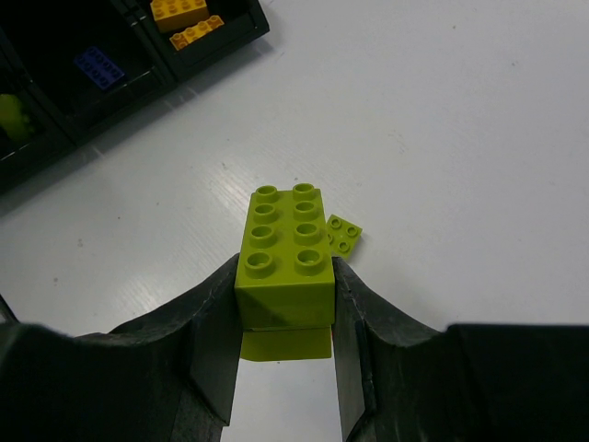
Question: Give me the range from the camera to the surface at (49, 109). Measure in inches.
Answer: About 13.3 in from the camera.

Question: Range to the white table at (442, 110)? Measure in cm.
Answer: Somewhere near 38.5 cm.

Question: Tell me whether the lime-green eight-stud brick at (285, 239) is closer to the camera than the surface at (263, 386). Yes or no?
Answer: Yes

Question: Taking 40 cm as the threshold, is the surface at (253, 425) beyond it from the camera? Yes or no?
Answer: No

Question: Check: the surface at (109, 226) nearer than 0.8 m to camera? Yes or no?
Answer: Yes

